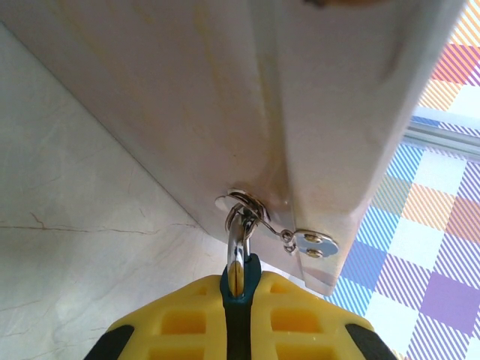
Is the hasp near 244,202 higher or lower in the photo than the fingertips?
higher
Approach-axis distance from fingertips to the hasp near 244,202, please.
~0.8 cm
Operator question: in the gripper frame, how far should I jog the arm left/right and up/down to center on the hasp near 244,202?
right: 0.2 cm, then up: 2.8 cm
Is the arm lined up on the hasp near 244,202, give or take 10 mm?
no
